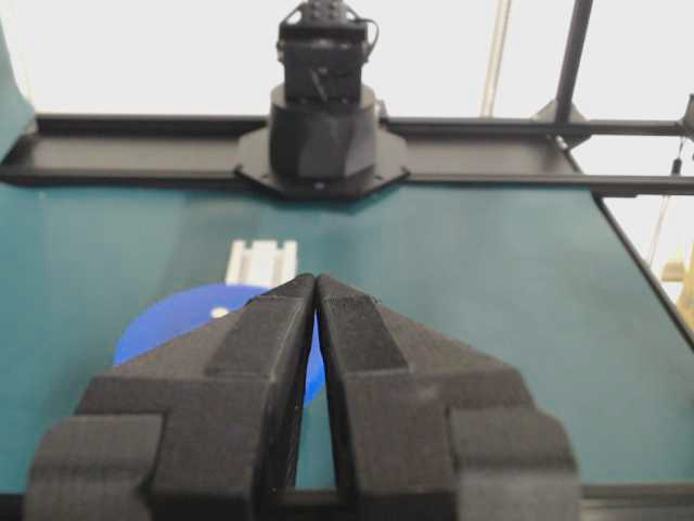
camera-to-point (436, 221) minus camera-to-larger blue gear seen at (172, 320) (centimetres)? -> Approx. 23.5 centimeters.
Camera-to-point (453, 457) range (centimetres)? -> Approx. 7.8 centimeters.
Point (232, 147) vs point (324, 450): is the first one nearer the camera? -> Nope.
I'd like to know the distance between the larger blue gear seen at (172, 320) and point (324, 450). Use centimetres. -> Approx. 15.0 centimeters.
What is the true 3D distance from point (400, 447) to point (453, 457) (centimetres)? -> Approx. 0.9 centimeters.
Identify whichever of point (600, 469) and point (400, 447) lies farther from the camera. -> Point (600, 469).
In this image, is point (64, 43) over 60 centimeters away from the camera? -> Yep.
